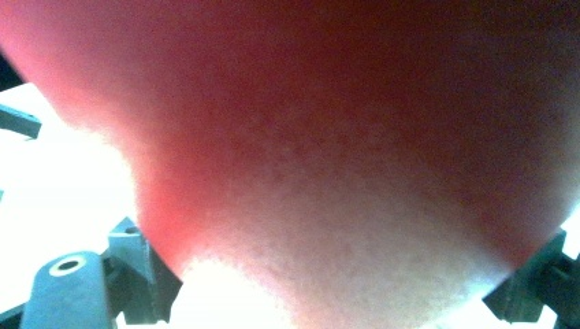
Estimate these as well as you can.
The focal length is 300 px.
Input: Now determine: point 64,202 or point 47,257, which is farther from the camera?
Output: Point 64,202.
Input: Now determine: point 89,199 or point 43,252, which is farther from the camera?
Output: Point 89,199.
Input: Now determine: point 97,233 or point 47,136, which is farther from the camera?
Output: Point 47,136.
Input: What distance separates point 81,202 from the camera, in centimetres?
Output: Roughly 23.9 cm.
